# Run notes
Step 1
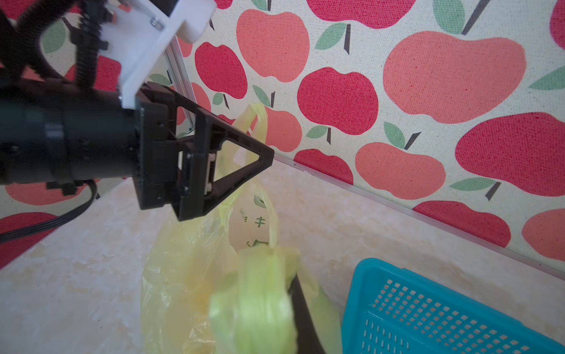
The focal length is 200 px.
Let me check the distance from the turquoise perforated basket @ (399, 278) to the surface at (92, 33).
From the turquoise perforated basket @ (399, 278) to the surface at (92, 33) it is 39.3 cm.
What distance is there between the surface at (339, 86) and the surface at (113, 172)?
In the real scene, the surface at (339, 86) and the surface at (113, 172) are separated by 41.3 cm, point to point.
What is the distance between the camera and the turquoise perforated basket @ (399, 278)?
The camera's distance to the turquoise perforated basket @ (399, 278) comes out to 29.6 cm.
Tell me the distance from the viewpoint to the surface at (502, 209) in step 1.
The camera's distance to the surface at (502, 209) in step 1 comes out to 40.7 cm.
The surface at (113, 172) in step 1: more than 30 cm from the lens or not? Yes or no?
No
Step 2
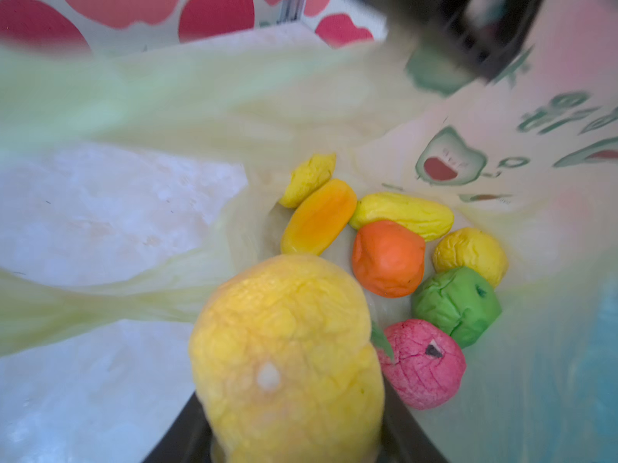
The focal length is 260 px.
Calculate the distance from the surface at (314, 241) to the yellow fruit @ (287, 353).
Measured in 3D, the distance from the surface at (314, 241) to the yellow fruit @ (287, 353) is 20.9 cm.
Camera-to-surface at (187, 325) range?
By my estimate, the surface at (187, 325) is 23.5 cm from the camera.
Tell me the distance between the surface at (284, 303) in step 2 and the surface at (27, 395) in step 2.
Taking depth into account, the surface at (284, 303) in step 2 and the surface at (27, 395) in step 2 are 24.8 cm apart.
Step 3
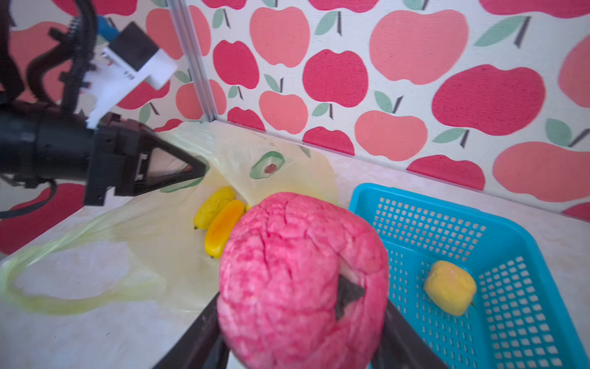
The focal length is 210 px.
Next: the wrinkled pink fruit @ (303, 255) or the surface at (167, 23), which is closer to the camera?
Measured from the camera, the closer of the wrinkled pink fruit @ (303, 255) and the surface at (167, 23) is the wrinkled pink fruit @ (303, 255).
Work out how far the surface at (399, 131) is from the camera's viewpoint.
The distance from the camera to the surface at (399, 131) is 56.1 cm.
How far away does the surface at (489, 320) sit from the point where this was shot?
The depth of the surface at (489, 320) is 30.9 cm.
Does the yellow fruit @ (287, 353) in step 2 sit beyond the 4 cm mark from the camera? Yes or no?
Yes
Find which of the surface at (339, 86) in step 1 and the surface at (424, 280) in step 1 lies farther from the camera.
Of the surface at (339, 86) in step 1 and the surface at (424, 280) in step 1, the camera is farther from the surface at (339, 86) in step 1.
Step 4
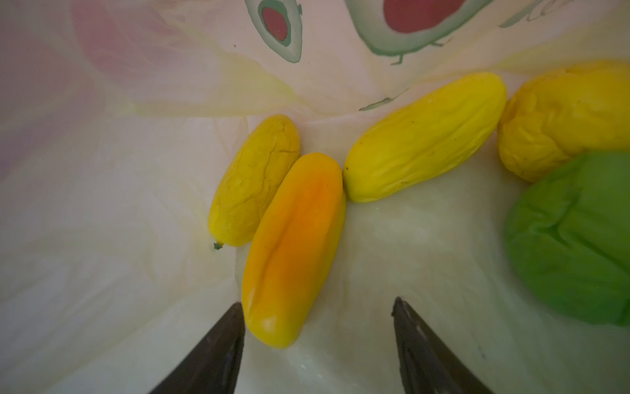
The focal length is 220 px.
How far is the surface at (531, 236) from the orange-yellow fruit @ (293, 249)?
The Euclidean distance from the surface at (531, 236) to the orange-yellow fruit @ (293, 249) measures 12.4 cm.
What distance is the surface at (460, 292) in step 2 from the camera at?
The camera sees the surface at (460, 292) in step 2 at a depth of 26.9 cm.
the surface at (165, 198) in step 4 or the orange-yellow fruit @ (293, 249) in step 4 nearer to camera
From the camera's viewpoint, the closer of the surface at (165, 198) in step 4 and the orange-yellow fruit @ (293, 249) in step 4 is the orange-yellow fruit @ (293, 249) in step 4.
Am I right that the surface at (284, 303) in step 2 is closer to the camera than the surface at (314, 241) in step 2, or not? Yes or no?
Yes
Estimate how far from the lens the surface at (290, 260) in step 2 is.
Along the camera's viewing axis, the surface at (290, 260) in step 2 is 8.2 cm out.
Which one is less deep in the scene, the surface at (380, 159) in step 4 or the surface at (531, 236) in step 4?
In the comparison between the surface at (380, 159) in step 4 and the surface at (531, 236) in step 4, the closer to the camera is the surface at (531, 236) in step 4.
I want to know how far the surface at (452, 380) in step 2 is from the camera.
The camera sees the surface at (452, 380) in step 2 at a depth of 22.2 cm.
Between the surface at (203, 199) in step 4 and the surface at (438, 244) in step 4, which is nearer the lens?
Out of the surface at (438, 244) in step 4 and the surface at (203, 199) in step 4, closest to the camera is the surface at (438, 244) in step 4.
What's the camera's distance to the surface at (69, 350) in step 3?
By my estimate, the surface at (69, 350) in step 3 is 31.1 cm from the camera.
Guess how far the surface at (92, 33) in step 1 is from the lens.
The surface at (92, 33) in step 1 lies at roughly 11.3 cm from the camera.
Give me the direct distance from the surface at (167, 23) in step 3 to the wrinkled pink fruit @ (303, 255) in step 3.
Taking depth into account, the surface at (167, 23) in step 3 and the wrinkled pink fruit @ (303, 255) in step 3 are 82.6 cm apart.
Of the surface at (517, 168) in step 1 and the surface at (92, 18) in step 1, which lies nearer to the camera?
Of the two, the surface at (517, 168) in step 1 and the surface at (92, 18) in step 1, the one nearest the camera is the surface at (92, 18) in step 1.
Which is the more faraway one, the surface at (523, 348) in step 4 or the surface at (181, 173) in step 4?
From the camera's viewpoint, the farther of the surface at (523, 348) in step 4 and the surface at (181, 173) in step 4 is the surface at (181, 173) in step 4.
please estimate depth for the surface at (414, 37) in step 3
Looking through the camera, the surface at (414, 37) in step 3 is about 44.1 cm away.
